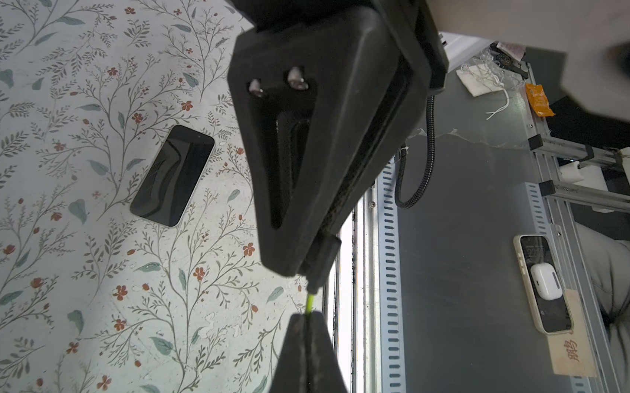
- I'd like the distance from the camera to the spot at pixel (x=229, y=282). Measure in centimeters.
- 36.0 centimeters
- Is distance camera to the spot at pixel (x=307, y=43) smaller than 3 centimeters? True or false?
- False
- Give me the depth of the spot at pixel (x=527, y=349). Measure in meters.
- 0.447 meters
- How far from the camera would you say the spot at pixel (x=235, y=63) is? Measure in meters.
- 0.083 meters
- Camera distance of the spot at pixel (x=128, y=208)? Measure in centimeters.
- 35.3 centimeters
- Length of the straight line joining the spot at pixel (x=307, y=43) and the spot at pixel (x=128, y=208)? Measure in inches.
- 15.5 inches
